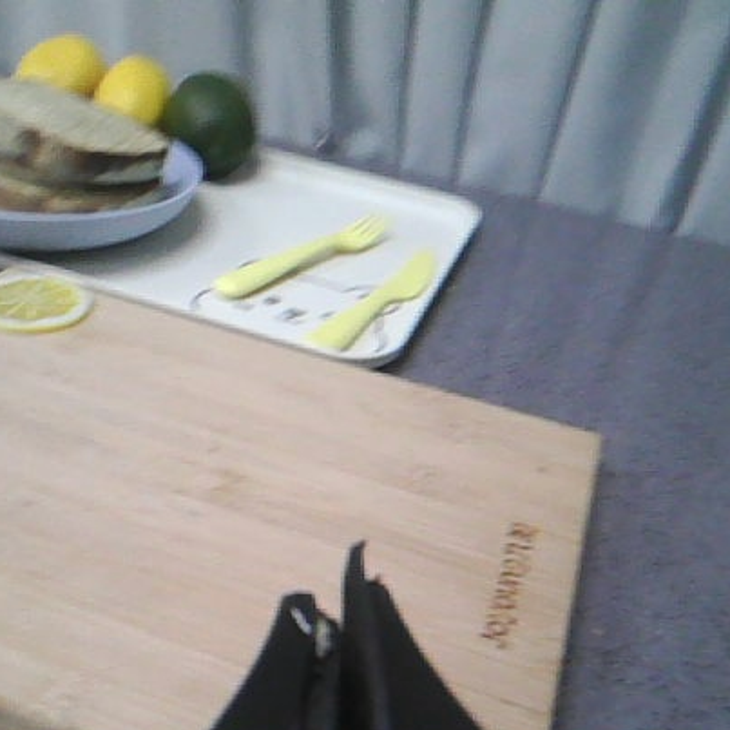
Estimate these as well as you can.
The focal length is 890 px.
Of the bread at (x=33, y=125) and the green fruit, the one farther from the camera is the green fruit.
